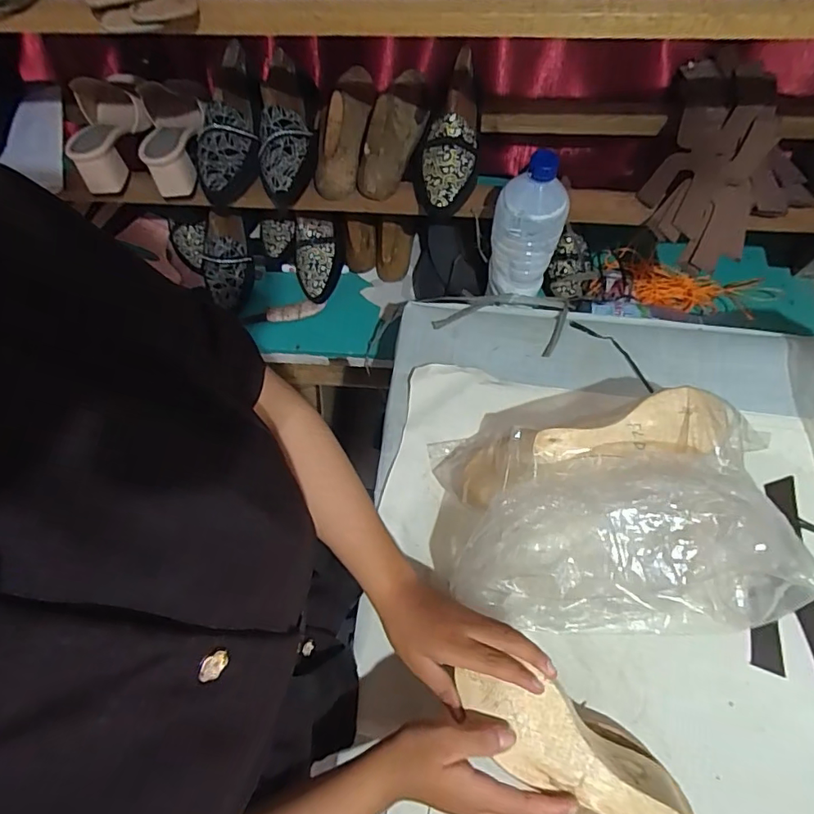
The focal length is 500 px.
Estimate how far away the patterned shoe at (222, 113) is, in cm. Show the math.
Edges: (232, 39), (225, 207)
True size across the line of sight ≈ 23.8 cm
Size in pixels = sqrt((232 - 225)^2 + (207 - 39)^2) = 168 px
Depth = focal length * true size / size in pixels = 500 * 23.8 / 168 = 70.8 cm
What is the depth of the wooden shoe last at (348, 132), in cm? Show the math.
Edges: (358, 66), (328, 200)
True size across the line of sight ≈ 18.8 cm
Size in pixels = sqrt((358 - 328)^2 + (200 - 66)^2) = 137 px
Depth = focal length * true size / size in pixels = 500 * 18.8 / 137 = 68.6 cm
